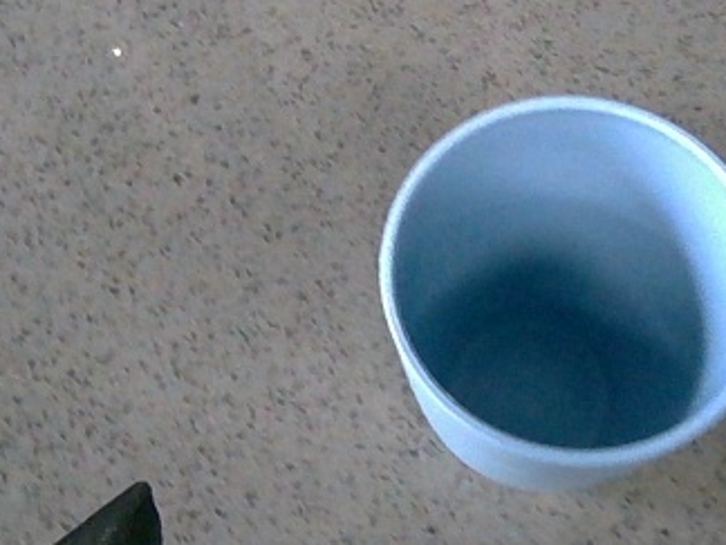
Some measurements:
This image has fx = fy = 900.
How far would the fingers have to move in a straight line to touch the blue cup at pixel (579, 265)?
Answer:
0.157m.
